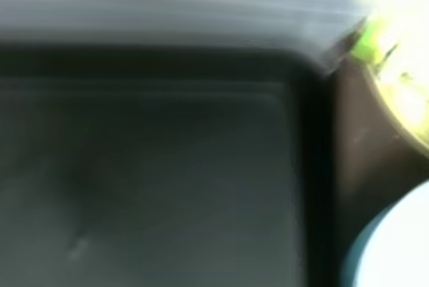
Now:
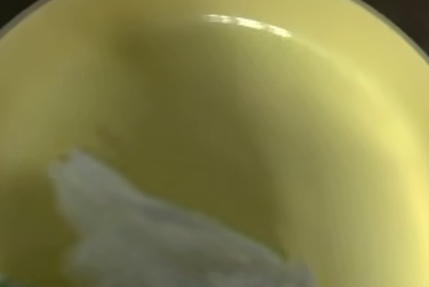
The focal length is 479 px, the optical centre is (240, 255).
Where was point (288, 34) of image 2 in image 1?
out of view
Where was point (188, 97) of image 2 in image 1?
out of view
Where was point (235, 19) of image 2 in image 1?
out of view
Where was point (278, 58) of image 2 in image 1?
out of view
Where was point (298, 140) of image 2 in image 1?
out of view
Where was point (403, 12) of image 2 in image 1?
out of view
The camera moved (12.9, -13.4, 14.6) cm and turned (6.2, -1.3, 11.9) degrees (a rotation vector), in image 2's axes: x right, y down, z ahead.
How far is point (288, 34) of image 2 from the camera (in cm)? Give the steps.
In image 1: out of view, so can't triangulate
Estimated depth ≈ 17.1 cm
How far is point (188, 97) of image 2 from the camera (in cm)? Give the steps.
In image 1: out of view, so can't triangulate
Estimated depth ≈ 16.9 cm
